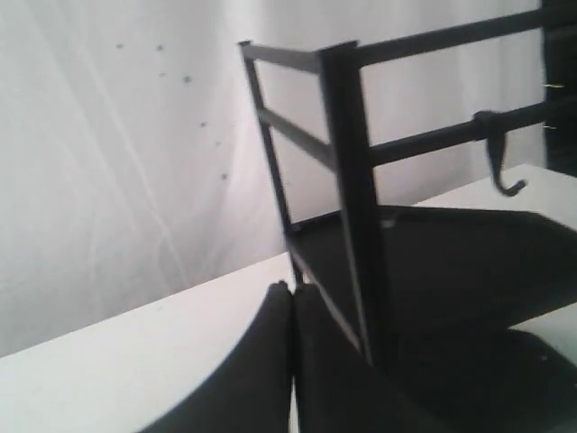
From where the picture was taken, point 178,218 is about 0.815 m away.
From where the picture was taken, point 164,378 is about 0.575 m away.
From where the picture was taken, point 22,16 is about 0.638 m away.
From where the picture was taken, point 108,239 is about 0.785 m away.
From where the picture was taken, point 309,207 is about 0.883 m away.
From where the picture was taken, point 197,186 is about 0.808 m away.
